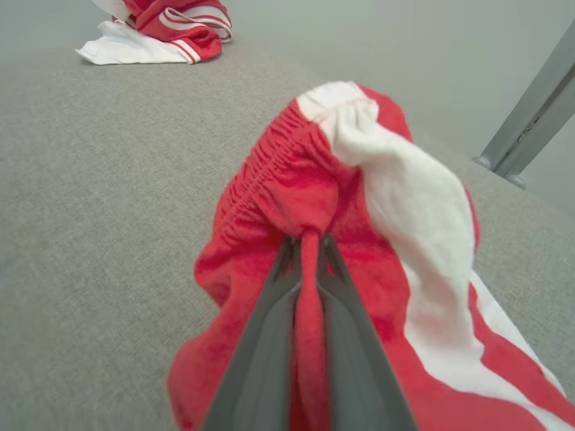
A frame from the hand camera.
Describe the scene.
A dark gripper is over a piece of red and white fabric, which is bunched up between its fingers. More red and white fabric lies on the grey surface at the upper left. A pale wall and a metal post are in the background.
Find the depth of pixel (112, 239).
7.3 inches
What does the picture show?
A gripper at a bunched red and white cloth item on a grey surface, with another one farther back.
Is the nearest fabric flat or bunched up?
It is bunched up at the gripper.
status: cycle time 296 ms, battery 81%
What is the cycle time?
296 ms
